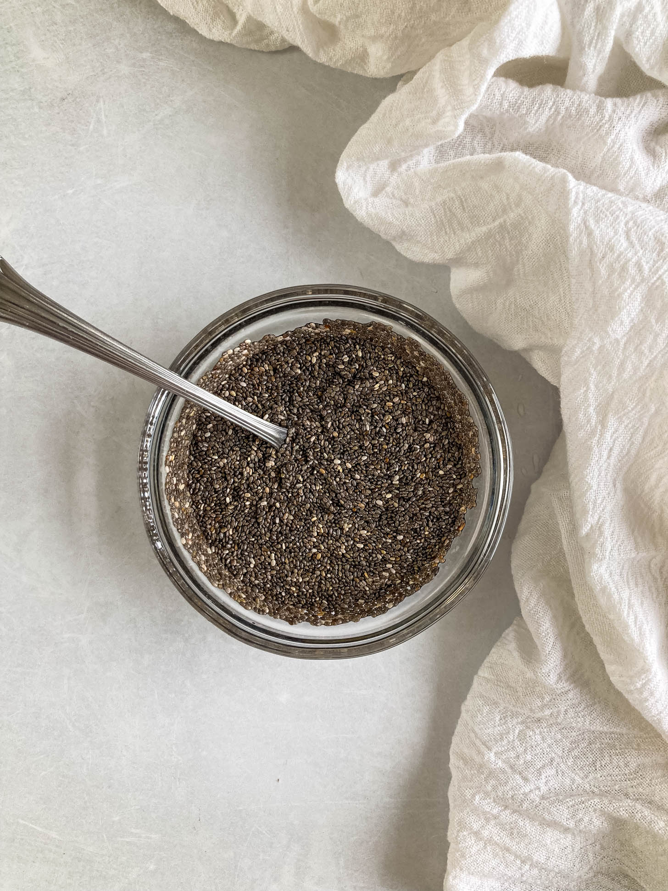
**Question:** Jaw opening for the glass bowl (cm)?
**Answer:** roughly 11.1 cm

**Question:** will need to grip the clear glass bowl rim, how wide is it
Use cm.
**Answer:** roughly 11.0 cm

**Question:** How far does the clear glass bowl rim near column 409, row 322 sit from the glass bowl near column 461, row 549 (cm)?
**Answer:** roughly 7.1 cm

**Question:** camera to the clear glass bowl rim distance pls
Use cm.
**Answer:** roughly 26.5 cm

